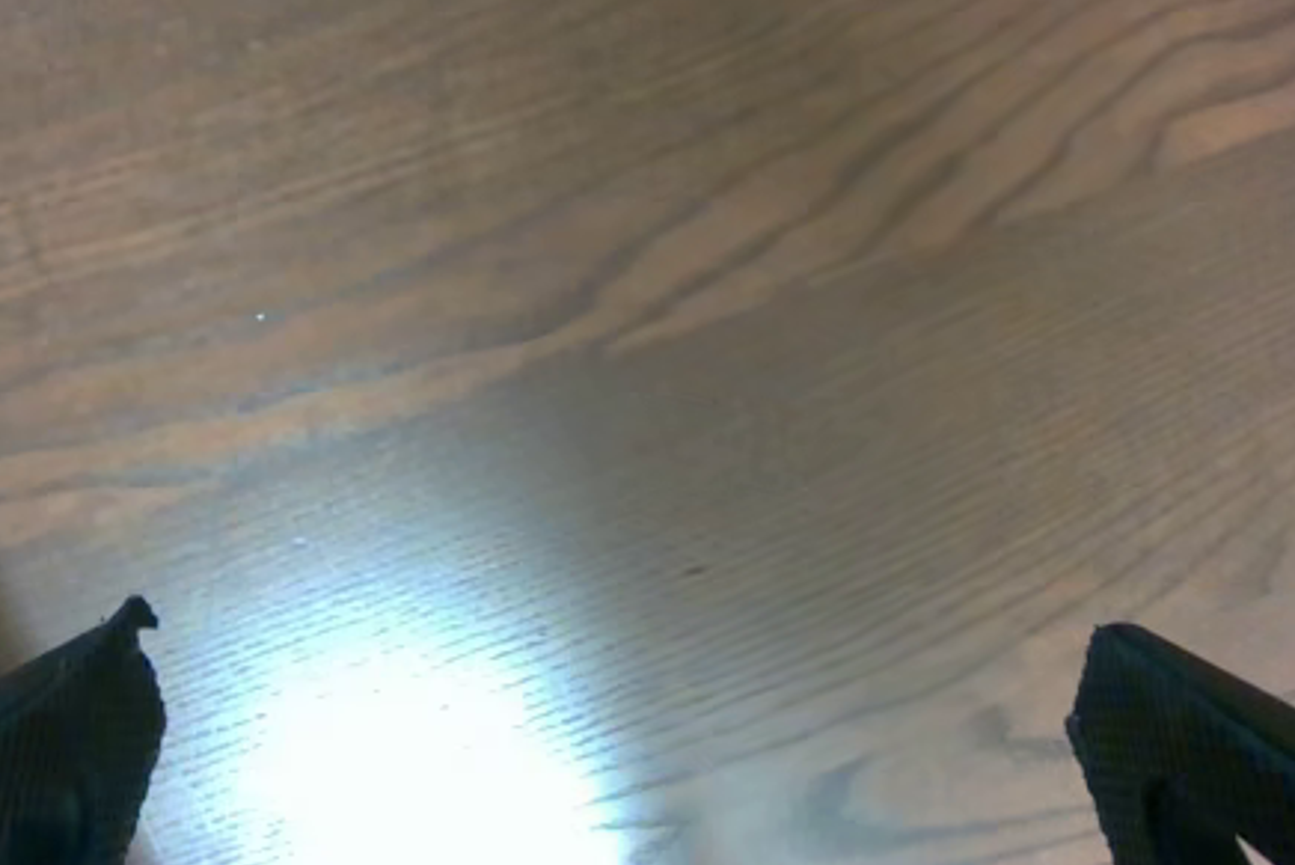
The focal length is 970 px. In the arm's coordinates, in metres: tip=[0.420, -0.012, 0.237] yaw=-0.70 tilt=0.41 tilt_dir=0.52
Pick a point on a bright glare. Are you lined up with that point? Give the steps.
Bright glare: at (417, 789)
Spot straight below the gripper: (508, 420)
Error right in the image ~ -0.031 m
Error up in the image ~ -0.135 m
Image right, in the arm's axes = (cos(yaw), sin(yaw)) = (cos(-0.70), sin(-0.70)) = (0.765, -0.644)
Image up, in the arm's axes = (-sin(yaw), cos(yaw)) = (0.644, 0.765)
Move = error right * image right + error up * image up = -0.031 * (0.765, -0.644) + (-0.135) * (0.644, 0.765) = (-0.111, -0.083) m
New position = tip + move = (0.420, -0.012) + (-0.111, -0.083) = (0.309, -0.095) m
Length of the move = sqrt((-0.111)**2 + (-0.083)**2) = 0.139 m
Lined up (within 0.02 m)? 0.139 >= 0.02, so no
